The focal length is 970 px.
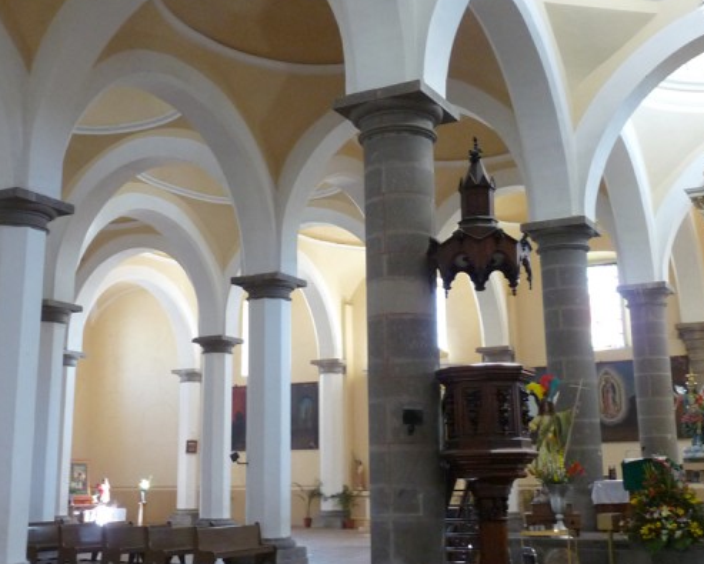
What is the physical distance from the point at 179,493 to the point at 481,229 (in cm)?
1875

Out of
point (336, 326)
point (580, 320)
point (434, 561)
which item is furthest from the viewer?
point (336, 326)

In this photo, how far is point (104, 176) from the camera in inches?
576

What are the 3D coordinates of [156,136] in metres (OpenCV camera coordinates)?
(-2.94, -2.19, 14.57)

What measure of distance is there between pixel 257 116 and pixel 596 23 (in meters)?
4.69

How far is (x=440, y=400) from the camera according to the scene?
7.69m

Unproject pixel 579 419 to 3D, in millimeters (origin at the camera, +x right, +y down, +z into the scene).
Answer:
(2842, 1713, 12207)

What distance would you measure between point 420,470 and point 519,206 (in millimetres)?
14762

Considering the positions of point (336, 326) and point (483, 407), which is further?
point (336, 326)

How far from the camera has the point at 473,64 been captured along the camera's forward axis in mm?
13037

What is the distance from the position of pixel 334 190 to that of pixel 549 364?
24.0 ft

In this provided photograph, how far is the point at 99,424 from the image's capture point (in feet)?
91.8

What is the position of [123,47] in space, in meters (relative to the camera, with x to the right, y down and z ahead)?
(-2.68, -2.75, 11.36)

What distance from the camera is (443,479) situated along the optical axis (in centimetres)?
767

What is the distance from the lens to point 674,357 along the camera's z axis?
20753mm

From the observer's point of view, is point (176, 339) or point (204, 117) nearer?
point (204, 117)

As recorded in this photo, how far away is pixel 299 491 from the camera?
24.2 meters

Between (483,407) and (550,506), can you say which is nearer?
(483,407)

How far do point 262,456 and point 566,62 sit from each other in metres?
6.63

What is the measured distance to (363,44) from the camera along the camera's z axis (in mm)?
8192

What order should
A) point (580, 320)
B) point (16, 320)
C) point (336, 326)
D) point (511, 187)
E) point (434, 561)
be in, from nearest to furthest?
point (434, 561) → point (16, 320) → point (580, 320) → point (511, 187) → point (336, 326)

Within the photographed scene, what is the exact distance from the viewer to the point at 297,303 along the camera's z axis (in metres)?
25.3

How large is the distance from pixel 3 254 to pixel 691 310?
14893mm
